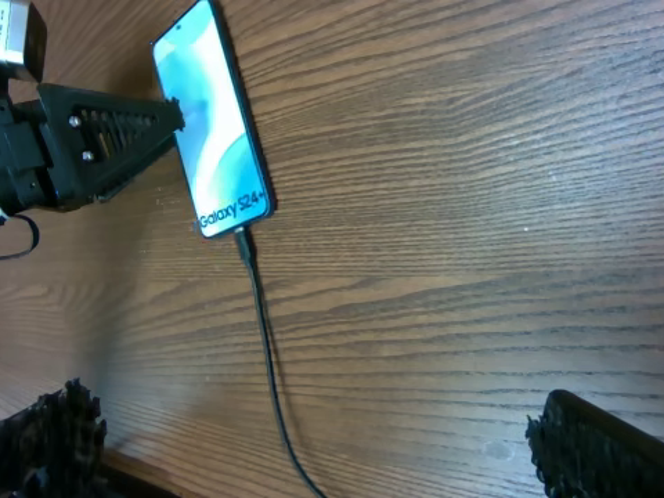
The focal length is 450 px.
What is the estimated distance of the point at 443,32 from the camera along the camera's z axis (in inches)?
8.85

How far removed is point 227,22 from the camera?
30.6 cm

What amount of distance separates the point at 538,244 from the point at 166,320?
0.307m

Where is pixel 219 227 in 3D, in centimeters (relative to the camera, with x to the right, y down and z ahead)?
(-8.2, -1.6, 32.6)

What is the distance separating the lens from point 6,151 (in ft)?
0.818

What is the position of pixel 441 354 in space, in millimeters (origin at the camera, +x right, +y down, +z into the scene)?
(61, 58, 248)

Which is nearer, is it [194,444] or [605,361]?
[605,361]

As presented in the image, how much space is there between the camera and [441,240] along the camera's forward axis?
0.786 ft

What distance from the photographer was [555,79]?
20.0 centimetres

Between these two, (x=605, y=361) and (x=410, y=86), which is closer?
(x=605, y=361)

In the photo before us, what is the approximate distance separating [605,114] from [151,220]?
0.336 metres

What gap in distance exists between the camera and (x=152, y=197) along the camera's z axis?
1.245 feet

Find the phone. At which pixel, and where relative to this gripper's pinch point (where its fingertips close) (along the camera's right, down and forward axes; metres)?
[216, 127], offset (-0.079, -0.119, 0.217)

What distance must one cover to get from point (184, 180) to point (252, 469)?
23.4cm

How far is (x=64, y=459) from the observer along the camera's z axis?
0.262ft

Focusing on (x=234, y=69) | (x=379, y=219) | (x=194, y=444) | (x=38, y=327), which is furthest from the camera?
(x=38, y=327)

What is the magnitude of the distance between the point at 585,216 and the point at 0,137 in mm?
307

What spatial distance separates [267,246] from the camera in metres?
0.311
